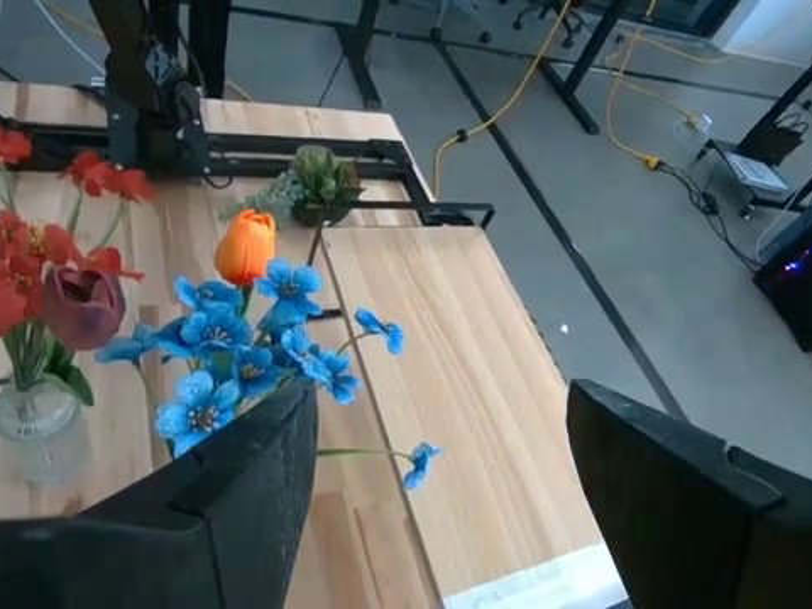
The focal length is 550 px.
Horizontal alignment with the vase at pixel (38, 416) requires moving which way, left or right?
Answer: For the vase at pixel (38, 416), it's left.
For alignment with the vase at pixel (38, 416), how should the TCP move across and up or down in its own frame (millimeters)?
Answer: Go 282 millimeters left and 166 millimeters down.
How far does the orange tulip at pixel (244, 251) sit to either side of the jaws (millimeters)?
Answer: Estimate: 100 millimeters left.
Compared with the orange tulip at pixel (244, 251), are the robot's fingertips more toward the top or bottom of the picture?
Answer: The robot's fingertips are nearer the bottom of the picture than the orange tulip at pixel (244, 251).
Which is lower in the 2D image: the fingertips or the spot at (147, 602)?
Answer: In the 2D image, the spot at (147, 602) appears lower than the fingertips.
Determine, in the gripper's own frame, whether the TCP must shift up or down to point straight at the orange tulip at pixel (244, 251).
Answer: Move the gripper down.
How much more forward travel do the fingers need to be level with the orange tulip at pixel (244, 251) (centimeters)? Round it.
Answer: I'd say 21 centimeters.
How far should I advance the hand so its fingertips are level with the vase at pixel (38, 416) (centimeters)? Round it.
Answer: Approx. 25 centimeters.
